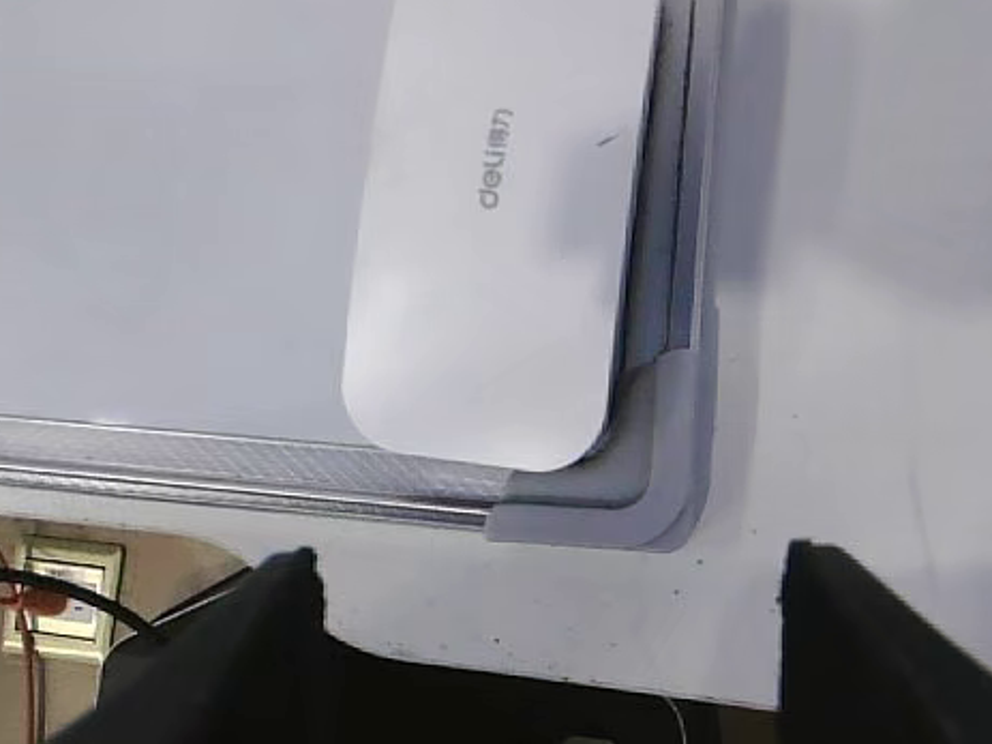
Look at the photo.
Input: In tool terms, how much left/right and up/down until the tool tip points at the eraser @ (500, 191)?
Output: You'd go 0.3 inches to the left and 0.7 inches up.
Input: Would the eraser @ (500, 191) remain out ahead of the end effector after it moves 10 inches forward? (Y/N)
Output: N
